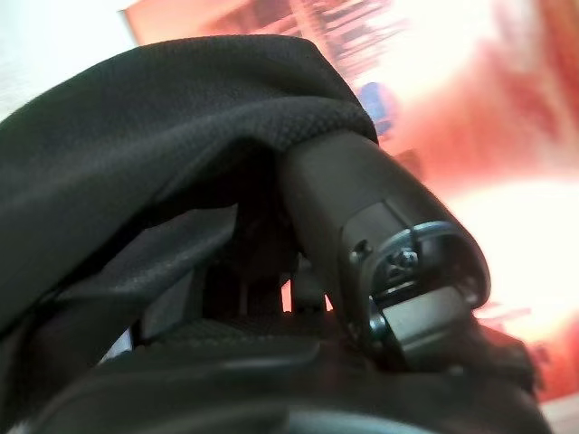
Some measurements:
So is the spot at 185,144 further from the camera than 4 inches, would you say? Answer in JSON. -> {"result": false}
What's the distance to the spot at 181,157 from the camera position, in inches? Answer in JSON. -> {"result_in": 2.8}
How far back from the lens is the spot at 316,120, in inches? Answer in JSON. -> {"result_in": 2.9}
